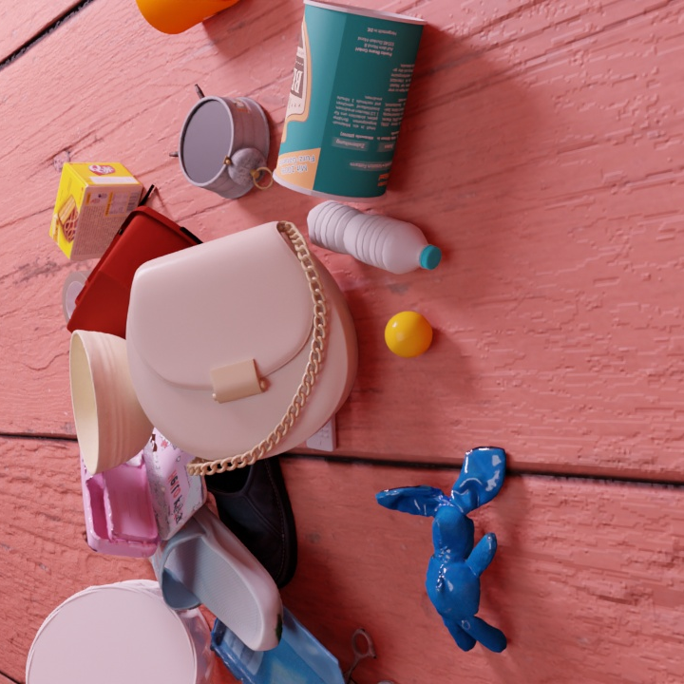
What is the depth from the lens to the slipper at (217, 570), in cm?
90.8
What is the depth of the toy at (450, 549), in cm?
72.8
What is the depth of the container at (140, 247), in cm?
99.5
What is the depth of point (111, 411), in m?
0.87
